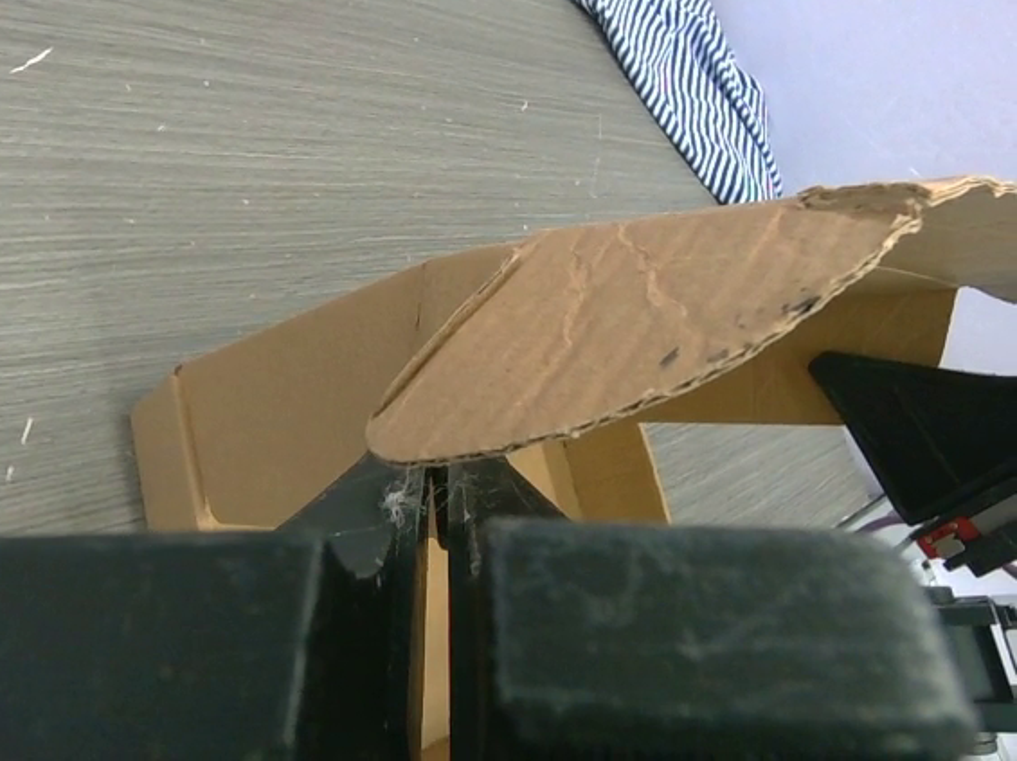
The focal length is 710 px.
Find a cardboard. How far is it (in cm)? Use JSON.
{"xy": [535, 348], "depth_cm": 9.7}
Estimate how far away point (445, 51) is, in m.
0.510
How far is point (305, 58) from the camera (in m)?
0.426
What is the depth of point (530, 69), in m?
0.569
